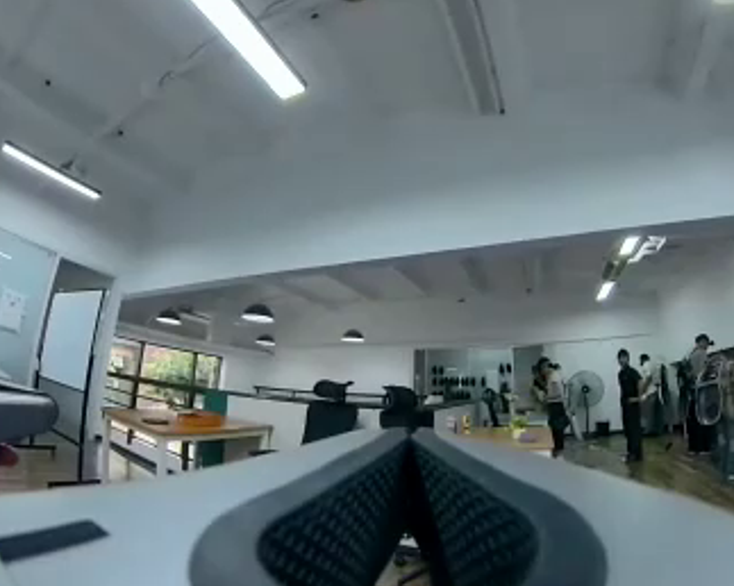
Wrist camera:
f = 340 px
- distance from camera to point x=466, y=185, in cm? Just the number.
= 255.7
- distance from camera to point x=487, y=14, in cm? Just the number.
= 173.7
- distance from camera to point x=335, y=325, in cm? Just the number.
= 559.0
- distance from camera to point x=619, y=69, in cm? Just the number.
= 195.7
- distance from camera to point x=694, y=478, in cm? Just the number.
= 244.4
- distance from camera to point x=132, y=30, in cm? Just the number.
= 220.3
